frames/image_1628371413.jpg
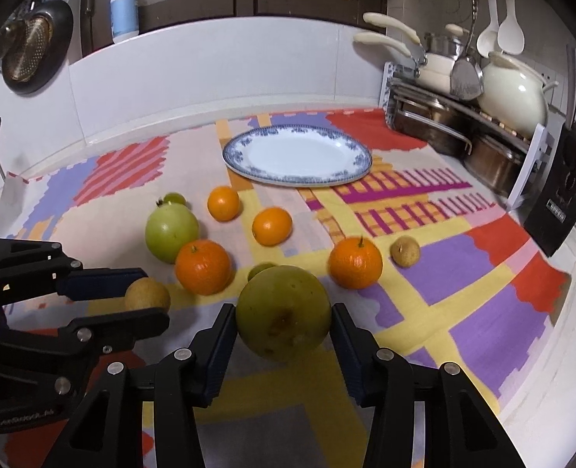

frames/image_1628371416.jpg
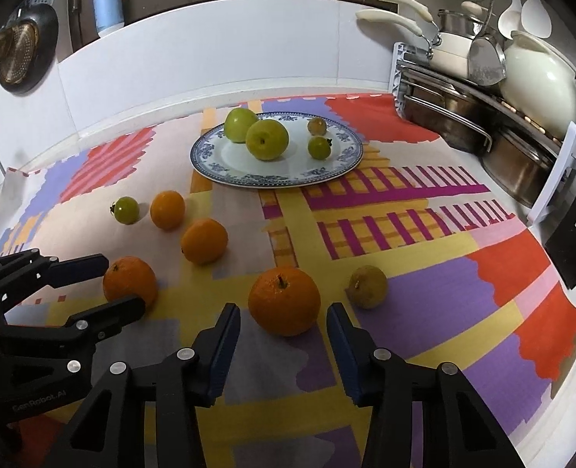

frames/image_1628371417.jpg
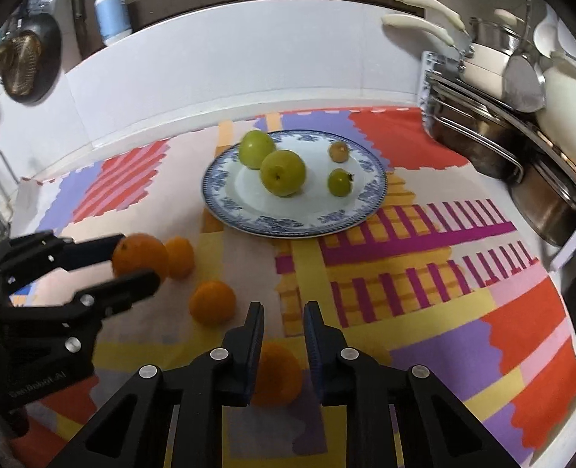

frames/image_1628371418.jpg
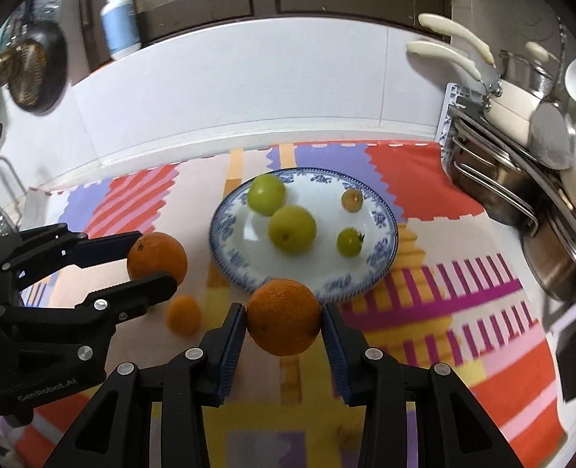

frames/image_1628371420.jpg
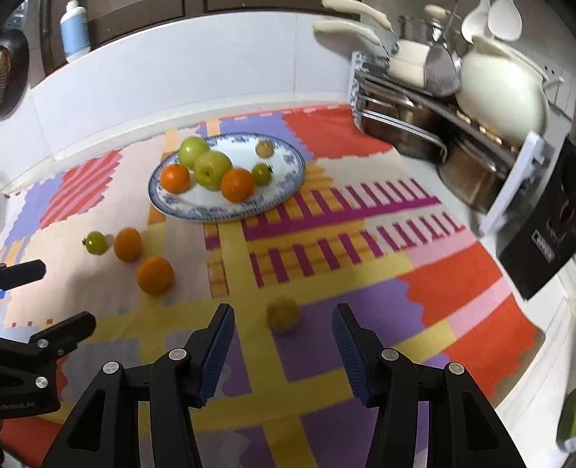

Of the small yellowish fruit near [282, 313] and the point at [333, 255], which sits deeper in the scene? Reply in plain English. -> The point at [333, 255], it's more distant.
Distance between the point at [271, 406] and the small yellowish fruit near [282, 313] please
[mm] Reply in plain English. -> I'd say 69 mm.
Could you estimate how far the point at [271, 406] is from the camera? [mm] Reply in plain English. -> The depth is 130 mm.
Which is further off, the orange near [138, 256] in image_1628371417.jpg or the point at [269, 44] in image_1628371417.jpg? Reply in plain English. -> The point at [269, 44] in image_1628371417.jpg lies farther out.
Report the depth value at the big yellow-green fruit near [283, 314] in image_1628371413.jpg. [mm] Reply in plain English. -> Looks like 93 mm.
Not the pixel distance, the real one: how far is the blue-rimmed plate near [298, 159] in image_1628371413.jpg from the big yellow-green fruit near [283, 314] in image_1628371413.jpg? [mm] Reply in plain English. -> Just about 276 mm.
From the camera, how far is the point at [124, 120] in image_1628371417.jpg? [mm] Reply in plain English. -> About 362 mm.
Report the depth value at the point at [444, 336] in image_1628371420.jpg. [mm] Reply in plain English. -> It's roughly 166 mm from the lens.
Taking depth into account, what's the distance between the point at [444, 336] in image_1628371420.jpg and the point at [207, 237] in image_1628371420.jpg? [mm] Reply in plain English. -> About 252 mm, straight-line.
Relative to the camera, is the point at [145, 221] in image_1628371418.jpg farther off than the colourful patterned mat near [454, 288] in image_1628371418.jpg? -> Yes.
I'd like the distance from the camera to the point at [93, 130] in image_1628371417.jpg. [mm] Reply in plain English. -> I'd estimate 352 mm.
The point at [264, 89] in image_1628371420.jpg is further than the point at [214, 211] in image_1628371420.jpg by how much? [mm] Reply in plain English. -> The point at [264, 89] in image_1628371420.jpg sits 180 mm further back.
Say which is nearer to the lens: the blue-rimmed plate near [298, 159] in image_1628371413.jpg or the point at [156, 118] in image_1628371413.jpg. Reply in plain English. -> The blue-rimmed plate near [298, 159] in image_1628371413.jpg, by the look of it.
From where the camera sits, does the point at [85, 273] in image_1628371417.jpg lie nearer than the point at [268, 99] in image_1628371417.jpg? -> Yes.
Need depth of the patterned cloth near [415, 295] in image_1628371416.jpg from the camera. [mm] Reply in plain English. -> The camera is 149 mm from the patterned cloth near [415, 295] in image_1628371416.jpg.
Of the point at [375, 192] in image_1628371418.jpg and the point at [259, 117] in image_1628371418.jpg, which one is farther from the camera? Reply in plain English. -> Probably the point at [259, 117] in image_1628371418.jpg.
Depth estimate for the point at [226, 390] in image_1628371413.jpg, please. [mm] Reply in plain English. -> Depth: 116 mm.
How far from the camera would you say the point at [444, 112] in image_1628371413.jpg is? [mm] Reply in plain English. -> It's about 358 mm away.
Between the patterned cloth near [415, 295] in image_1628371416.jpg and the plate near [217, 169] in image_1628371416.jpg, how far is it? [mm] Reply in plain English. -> ~226 mm
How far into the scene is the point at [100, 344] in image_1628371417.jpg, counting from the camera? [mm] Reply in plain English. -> It's about 148 mm away.
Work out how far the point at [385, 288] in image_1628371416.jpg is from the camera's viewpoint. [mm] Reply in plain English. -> The camera is 135 mm from the point at [385, 288] in image_1628371416.jpg.
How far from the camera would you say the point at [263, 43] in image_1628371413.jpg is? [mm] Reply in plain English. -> About 371 mm.
